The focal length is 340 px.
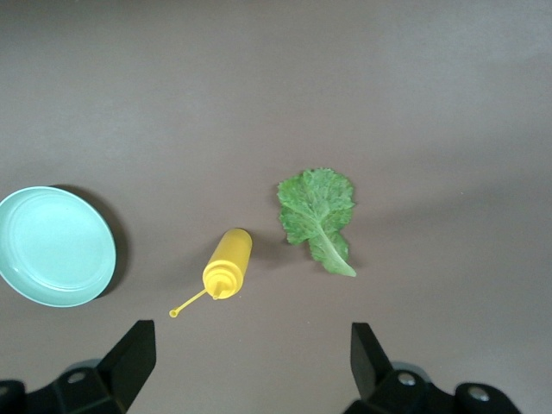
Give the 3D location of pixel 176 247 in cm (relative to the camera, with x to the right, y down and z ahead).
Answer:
(-16.2, 6.2, 53.2)

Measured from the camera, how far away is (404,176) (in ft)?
1.620

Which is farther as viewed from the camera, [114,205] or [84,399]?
[114,205]

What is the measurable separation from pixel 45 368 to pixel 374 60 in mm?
753

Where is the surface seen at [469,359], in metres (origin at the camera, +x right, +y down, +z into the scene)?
(0.326, 0.257, 0.562)

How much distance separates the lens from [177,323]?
22.24 inches

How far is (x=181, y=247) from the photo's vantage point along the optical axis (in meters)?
0.532

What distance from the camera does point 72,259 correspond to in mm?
535

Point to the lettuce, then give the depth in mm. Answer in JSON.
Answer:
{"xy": [316, 211], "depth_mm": 490}

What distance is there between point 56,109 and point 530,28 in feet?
2.201

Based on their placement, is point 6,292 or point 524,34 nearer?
point 524,34

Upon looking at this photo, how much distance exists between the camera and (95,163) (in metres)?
0.505

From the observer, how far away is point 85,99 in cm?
48.4

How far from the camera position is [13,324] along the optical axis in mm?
577

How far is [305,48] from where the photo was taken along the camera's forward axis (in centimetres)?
45.7

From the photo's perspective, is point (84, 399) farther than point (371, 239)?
No

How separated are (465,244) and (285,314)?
1.005ft

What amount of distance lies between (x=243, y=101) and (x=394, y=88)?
21.3cm
